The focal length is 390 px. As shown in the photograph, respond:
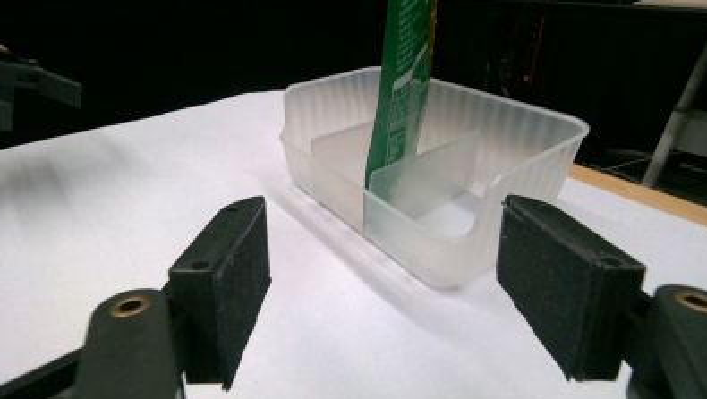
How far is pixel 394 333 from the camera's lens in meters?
0.24

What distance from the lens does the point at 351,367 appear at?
0.22m

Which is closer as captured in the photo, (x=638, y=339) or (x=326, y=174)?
(x=638, y=339)

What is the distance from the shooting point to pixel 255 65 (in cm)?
128.0

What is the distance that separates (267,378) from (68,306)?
0.16 m

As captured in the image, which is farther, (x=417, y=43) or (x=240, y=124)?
(x=240, y=124)

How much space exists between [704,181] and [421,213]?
194.7 centimetres

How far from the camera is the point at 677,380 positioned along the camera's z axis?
5.3 cm

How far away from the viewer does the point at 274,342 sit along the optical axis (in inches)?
9.35

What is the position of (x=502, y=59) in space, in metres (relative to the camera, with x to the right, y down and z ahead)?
(0.689, -0.649, 1.798)

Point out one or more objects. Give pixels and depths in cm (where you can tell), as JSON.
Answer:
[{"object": "bin", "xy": [525, 149]}, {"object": "packet", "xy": [407, 79], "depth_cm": 26.4}]

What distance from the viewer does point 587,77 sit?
1.51m

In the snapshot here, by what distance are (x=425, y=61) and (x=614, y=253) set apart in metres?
0.25

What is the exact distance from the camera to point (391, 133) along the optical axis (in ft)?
0.88

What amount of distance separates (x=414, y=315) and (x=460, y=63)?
5.162ft

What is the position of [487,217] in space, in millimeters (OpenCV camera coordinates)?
(79, 11, 231)

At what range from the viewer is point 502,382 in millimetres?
214

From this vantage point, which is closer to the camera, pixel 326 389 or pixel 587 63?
pixel 326 389
